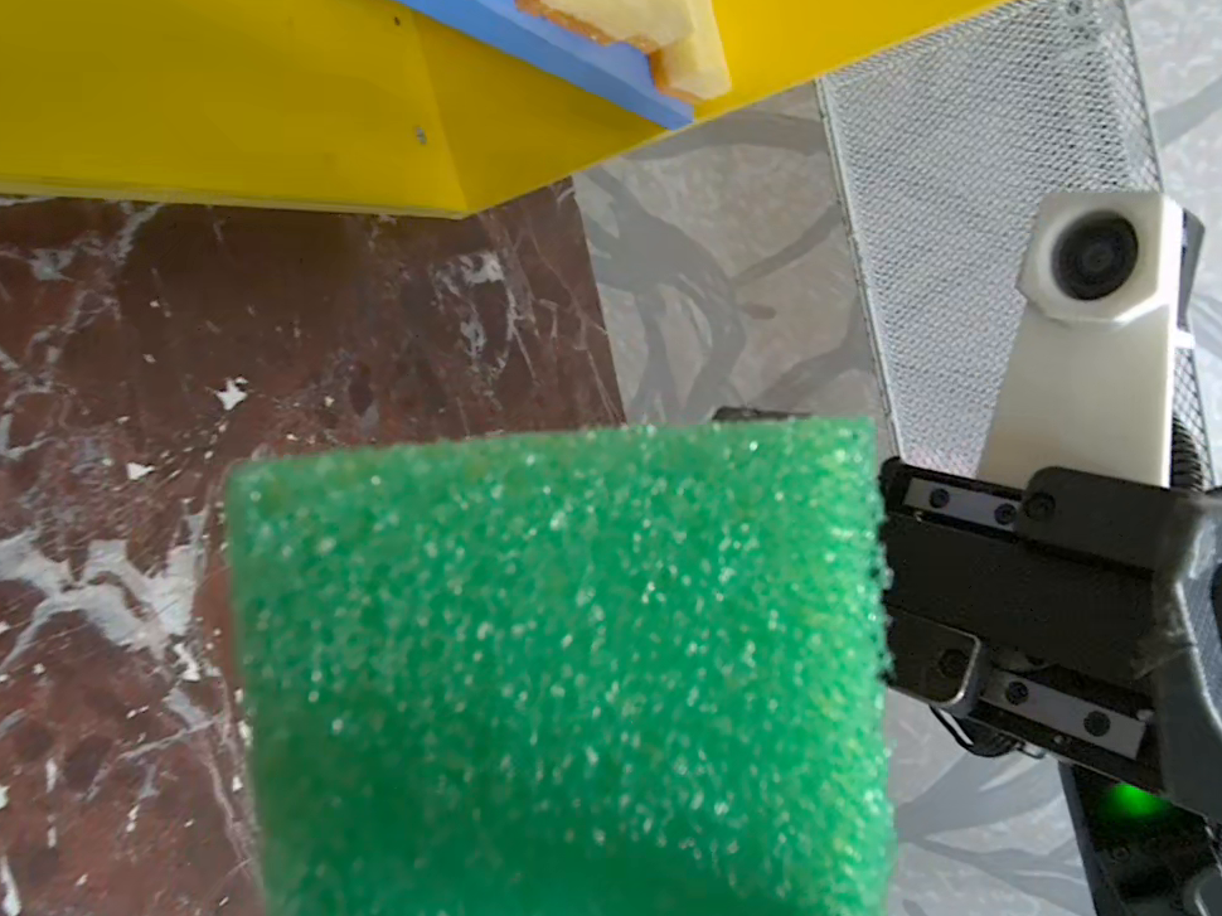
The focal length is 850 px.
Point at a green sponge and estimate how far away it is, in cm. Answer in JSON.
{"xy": [559, 639], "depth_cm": 8.1}
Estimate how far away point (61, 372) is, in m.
0.247
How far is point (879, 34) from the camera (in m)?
0.386
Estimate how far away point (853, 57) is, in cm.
39.1
